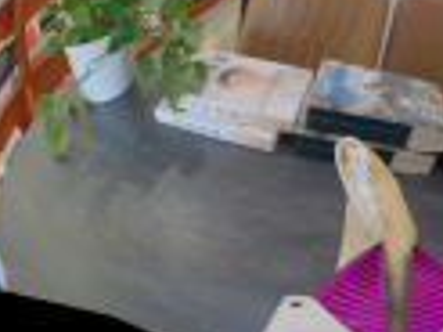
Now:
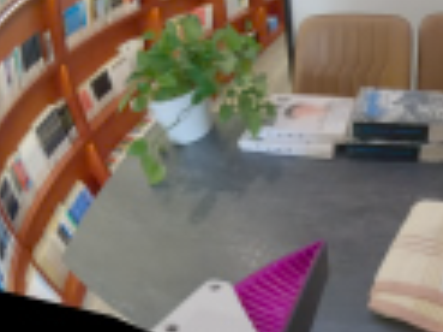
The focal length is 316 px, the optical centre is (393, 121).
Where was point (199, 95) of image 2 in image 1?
[117, 41]
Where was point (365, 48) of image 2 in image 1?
[331, 11]
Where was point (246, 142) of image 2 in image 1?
[164, 112]
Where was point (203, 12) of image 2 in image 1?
out of view
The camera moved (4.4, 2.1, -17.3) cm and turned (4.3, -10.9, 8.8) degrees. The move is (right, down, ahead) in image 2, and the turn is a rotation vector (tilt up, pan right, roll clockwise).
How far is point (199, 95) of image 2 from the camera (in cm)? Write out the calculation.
Same point in image 1: (117, 41)
Lens distortion: too large to triangulate
Estimated depth ≈ 58.3 cm
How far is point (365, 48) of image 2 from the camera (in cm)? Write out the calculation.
Same point in image 1: (331, 11)
Lens distortion: too large to triangulate
Estimated depth ≈ 107.2 cm
